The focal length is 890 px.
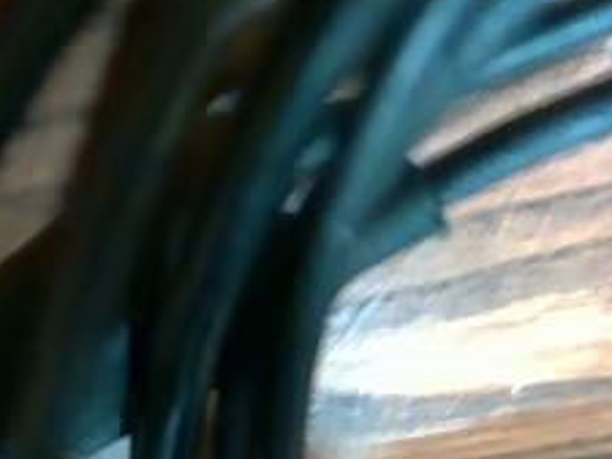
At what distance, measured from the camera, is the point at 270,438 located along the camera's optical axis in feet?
0.262

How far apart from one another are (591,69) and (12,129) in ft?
0.154

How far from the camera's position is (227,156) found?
0.219 feet

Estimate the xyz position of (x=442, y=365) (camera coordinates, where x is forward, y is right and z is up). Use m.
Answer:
(0.095, 0.013, -0.014)

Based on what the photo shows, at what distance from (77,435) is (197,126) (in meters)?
0.029

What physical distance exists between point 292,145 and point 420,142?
0.48 inches

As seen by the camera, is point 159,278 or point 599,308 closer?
point 159,278

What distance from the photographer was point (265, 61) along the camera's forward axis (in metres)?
0.065

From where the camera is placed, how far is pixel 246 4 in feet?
0.206

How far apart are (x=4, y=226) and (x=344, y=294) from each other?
33 mm

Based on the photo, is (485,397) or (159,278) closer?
(159,278)

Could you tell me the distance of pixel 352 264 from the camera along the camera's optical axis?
75 mm

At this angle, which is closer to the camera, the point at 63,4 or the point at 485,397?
the point at 63,4

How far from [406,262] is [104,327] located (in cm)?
3.0

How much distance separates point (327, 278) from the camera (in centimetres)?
7.3

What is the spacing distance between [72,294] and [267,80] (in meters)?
0.022

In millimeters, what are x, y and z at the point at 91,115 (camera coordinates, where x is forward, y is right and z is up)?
(65, -16, 8)

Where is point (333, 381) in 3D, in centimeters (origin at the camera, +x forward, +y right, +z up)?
(9.1, 0.2, -1.5)

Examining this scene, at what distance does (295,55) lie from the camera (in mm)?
64

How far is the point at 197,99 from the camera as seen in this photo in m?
0.065

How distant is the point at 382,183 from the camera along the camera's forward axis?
7.2 centimetres
